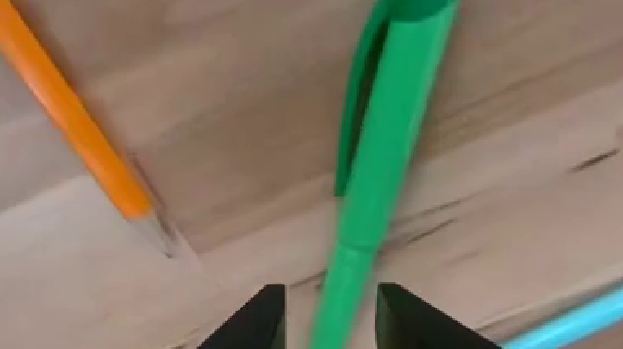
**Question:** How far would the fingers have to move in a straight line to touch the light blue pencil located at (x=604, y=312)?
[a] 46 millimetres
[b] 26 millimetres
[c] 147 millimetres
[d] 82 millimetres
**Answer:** [d] 82 millimetres

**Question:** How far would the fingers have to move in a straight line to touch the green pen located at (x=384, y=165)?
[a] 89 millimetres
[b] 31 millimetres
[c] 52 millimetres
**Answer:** [b] 31 millimetres

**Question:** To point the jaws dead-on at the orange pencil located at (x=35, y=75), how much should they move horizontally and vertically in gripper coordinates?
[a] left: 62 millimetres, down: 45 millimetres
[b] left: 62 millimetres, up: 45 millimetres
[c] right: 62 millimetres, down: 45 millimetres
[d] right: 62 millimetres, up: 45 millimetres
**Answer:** [b] left: 62 millimetres, up: 45 millimetres

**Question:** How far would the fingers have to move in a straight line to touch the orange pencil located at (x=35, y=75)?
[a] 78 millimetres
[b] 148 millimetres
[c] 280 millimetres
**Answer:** [a] 78 millimetres

